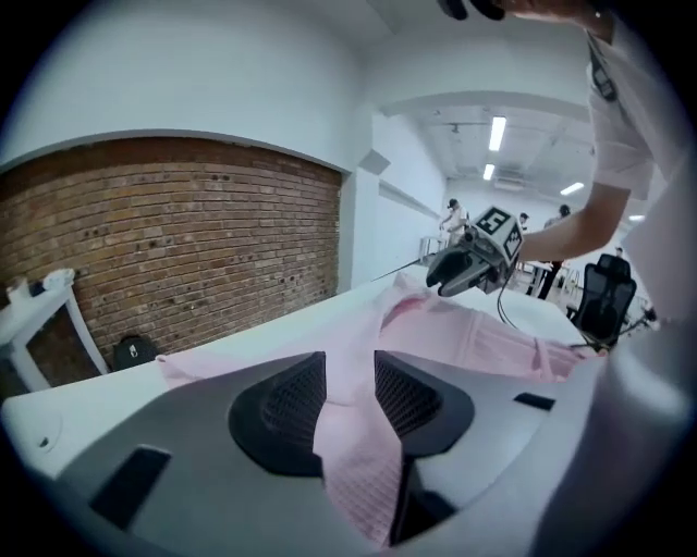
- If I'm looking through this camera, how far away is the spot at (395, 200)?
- 2.54 meters
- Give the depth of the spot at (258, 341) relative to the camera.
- 0.20 meters
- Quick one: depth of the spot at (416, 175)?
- 2.77 meters
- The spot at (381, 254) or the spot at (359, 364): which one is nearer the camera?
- the spot at (359, 364)
